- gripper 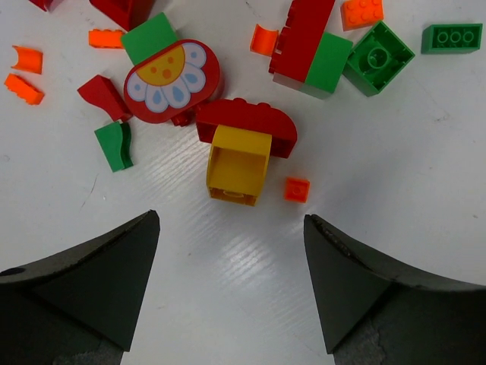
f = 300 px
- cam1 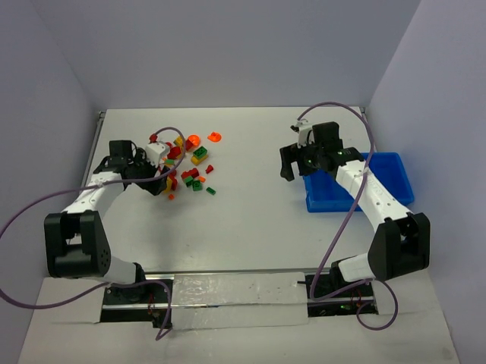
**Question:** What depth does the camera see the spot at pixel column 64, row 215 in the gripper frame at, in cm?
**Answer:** Looks like 23.3 centimetres.

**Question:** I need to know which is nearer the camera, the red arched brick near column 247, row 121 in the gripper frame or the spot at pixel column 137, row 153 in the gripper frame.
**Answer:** That would be the red arched brick near column 247, row 121 in the gripper frame.

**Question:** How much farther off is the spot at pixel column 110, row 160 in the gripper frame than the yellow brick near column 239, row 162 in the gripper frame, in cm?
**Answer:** Around 4.0 centimetres deeper.

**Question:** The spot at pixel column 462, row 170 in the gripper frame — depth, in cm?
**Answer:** 21.2 centimetres from the camera.

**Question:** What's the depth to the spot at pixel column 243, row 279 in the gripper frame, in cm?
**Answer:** I'd say 23.4 centimetres.

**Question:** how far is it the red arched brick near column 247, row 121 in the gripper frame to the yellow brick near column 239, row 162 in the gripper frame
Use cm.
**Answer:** roughly 2.8 centimetres

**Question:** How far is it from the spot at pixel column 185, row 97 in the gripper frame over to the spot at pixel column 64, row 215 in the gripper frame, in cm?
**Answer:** Roughly 14.0 centimetres in a straight line.

